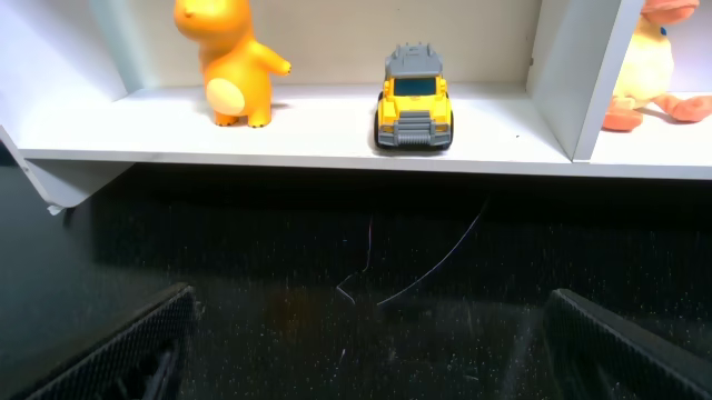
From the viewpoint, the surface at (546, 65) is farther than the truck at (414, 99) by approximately 6.4 centimeters.
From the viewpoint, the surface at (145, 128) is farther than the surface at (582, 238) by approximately 6.0 centimeters.
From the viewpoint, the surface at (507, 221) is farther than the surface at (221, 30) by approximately 5.4 centimeters.
